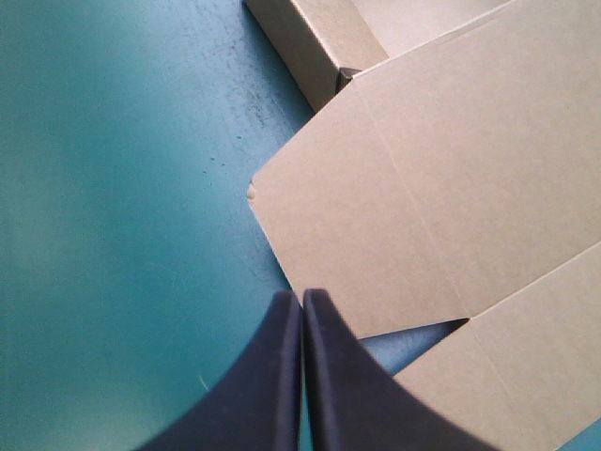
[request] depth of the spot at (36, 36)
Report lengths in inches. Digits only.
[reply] 16.7
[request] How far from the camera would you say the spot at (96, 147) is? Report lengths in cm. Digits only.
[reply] 38.7
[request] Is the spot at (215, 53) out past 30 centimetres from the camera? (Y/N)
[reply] Y
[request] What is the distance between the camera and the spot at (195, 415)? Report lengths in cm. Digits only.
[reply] 6.7
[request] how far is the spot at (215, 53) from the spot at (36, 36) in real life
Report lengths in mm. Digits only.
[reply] 164
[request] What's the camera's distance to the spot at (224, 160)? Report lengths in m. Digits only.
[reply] 0.382
